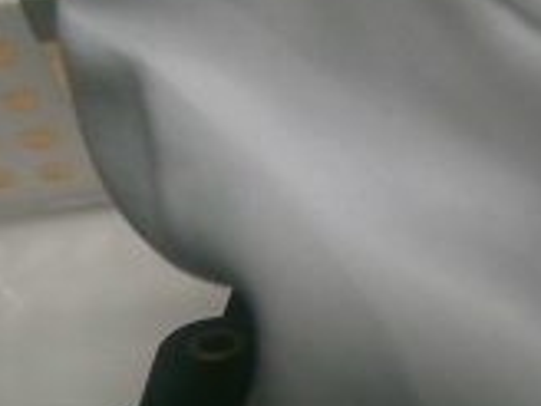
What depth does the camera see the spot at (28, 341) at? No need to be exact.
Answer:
20 cm, roughly.
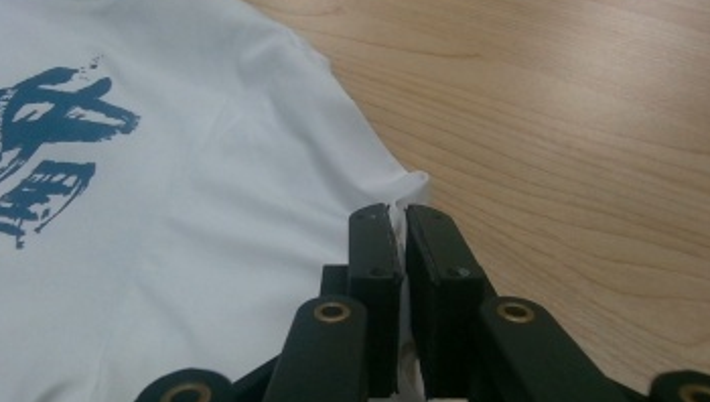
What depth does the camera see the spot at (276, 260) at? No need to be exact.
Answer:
12 cm, roughly.
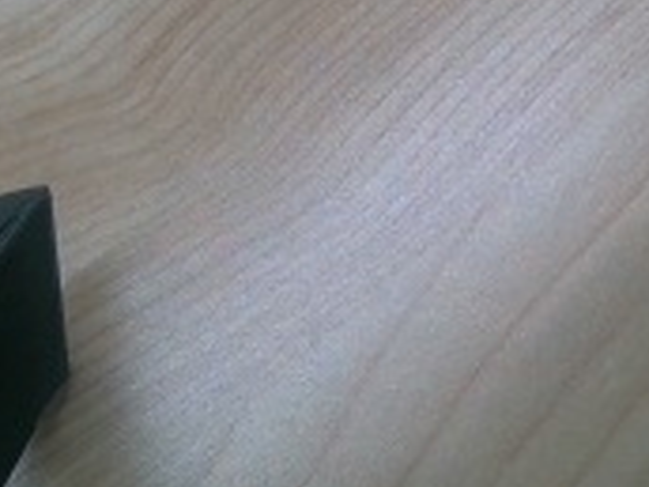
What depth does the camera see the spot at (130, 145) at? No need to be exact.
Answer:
11 cm, roughly.
